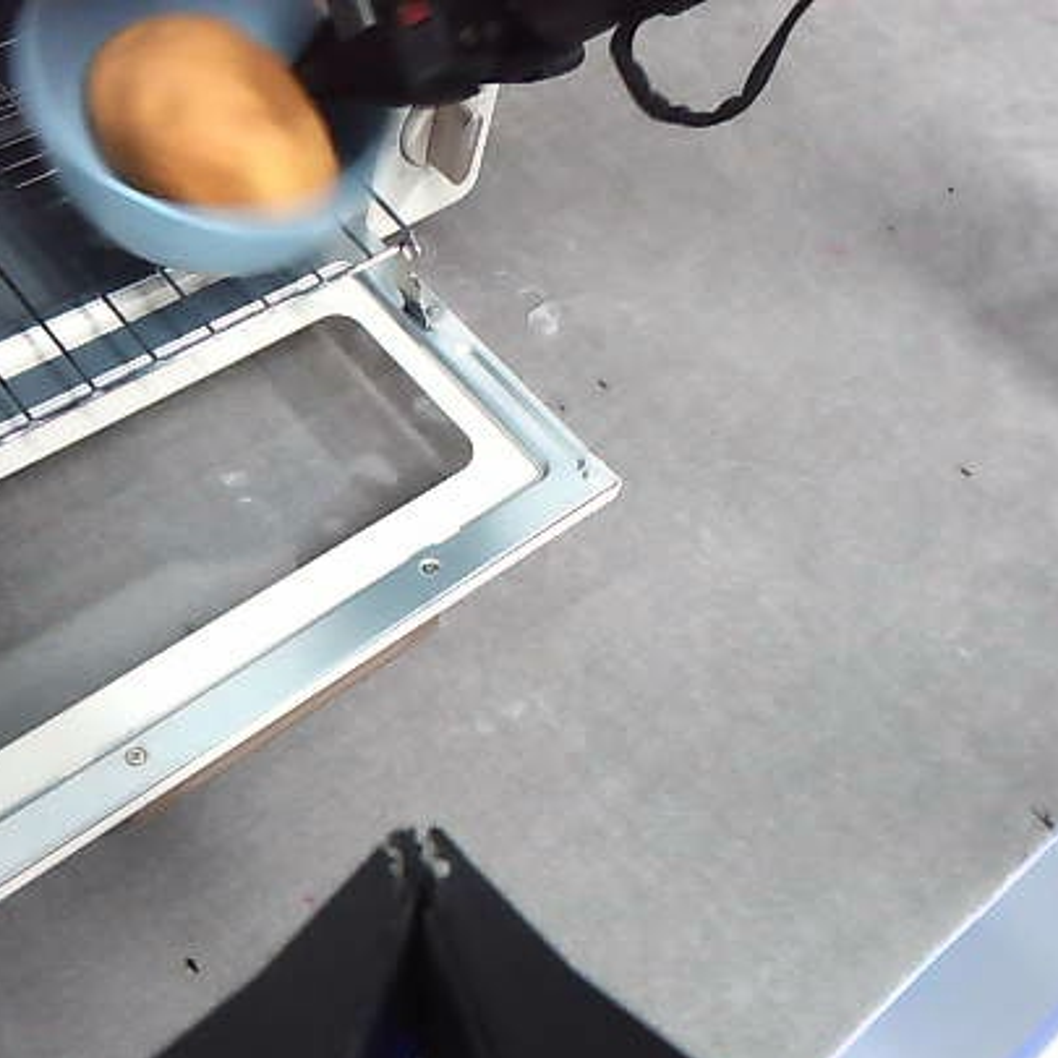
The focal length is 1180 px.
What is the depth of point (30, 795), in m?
0.366
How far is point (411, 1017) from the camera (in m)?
0.110
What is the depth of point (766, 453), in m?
0.523
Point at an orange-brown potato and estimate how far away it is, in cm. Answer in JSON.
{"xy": [202, 116], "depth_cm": 35.6}
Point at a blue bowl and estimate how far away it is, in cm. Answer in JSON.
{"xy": [197, 236], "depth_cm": 37.1}
